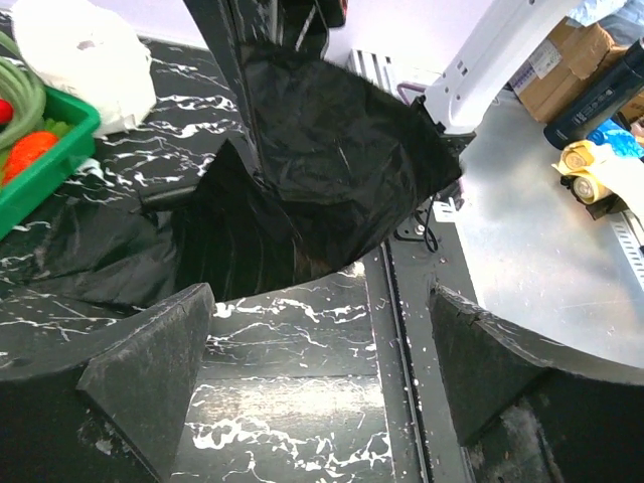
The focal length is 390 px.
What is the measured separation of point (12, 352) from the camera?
0.363 meters

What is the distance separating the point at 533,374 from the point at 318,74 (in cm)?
13.6

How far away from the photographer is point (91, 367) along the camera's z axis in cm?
7.5

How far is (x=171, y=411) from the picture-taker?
0.115 metres

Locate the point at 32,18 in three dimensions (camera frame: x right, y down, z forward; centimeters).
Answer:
(-30.9, -24.1, 41.4)

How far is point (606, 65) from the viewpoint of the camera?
0.688 m

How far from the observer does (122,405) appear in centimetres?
8.5

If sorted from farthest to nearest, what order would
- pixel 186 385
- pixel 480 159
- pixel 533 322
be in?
pixel 480 159 > pixel 533 322 > pixel 186 385

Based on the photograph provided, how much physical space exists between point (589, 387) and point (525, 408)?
0.020 metres

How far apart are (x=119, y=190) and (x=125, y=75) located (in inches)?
5.35

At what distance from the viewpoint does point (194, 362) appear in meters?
0.138

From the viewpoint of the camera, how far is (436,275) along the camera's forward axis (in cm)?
54.4

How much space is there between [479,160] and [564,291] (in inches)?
10.21

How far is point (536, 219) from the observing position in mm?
665

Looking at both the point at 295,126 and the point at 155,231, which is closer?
the point at 295,126

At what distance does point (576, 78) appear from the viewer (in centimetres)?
71.9

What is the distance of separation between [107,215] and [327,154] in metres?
0.369

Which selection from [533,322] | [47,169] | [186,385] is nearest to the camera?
[186,385]

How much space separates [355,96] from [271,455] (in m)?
0.354

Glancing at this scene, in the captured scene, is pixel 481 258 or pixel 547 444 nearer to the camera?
pixel 547 444

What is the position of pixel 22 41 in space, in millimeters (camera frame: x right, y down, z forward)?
(-315, -213, 407)

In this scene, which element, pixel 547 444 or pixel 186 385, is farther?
pixel 186 385

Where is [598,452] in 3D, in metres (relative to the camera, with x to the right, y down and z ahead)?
(0.043, 0.032, 0.061)
